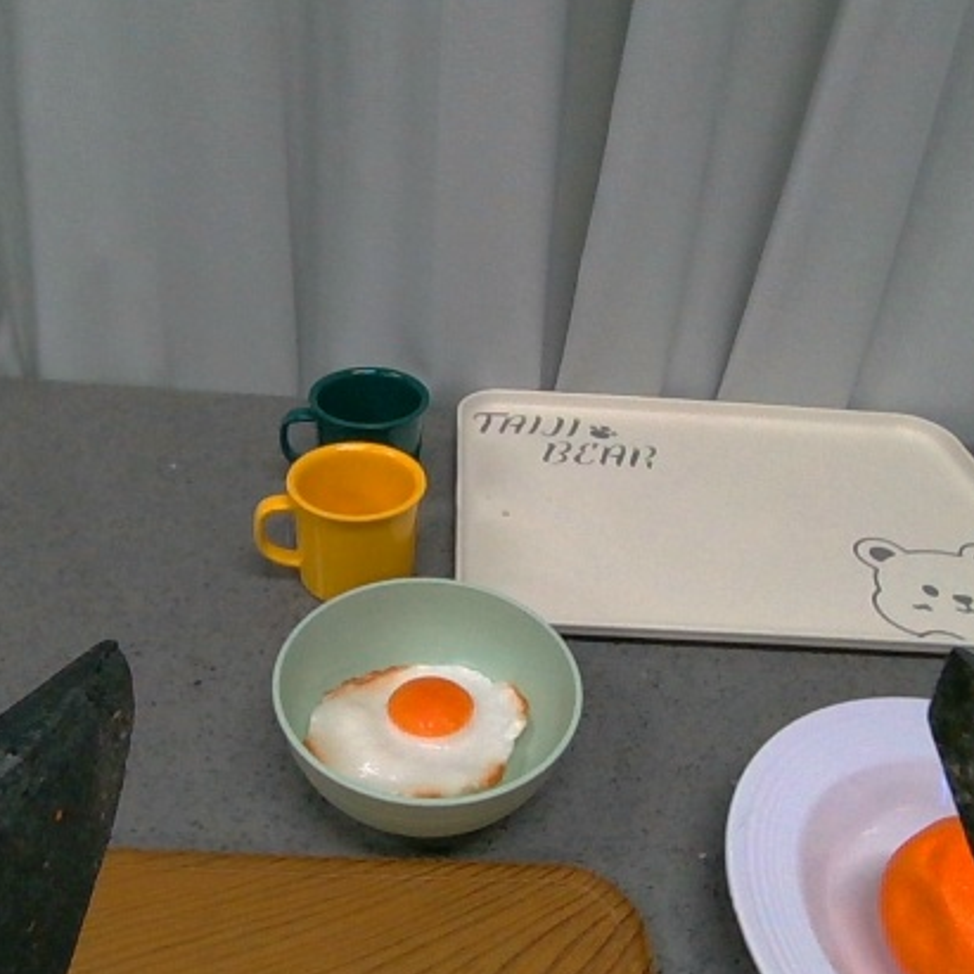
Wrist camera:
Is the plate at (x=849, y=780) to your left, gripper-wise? nope
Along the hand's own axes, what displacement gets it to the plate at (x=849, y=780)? right: 17.4 centimeters, then down: 25.1 centimeters, then forward: 22.4 centimeters
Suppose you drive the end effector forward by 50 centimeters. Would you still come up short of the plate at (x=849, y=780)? nope
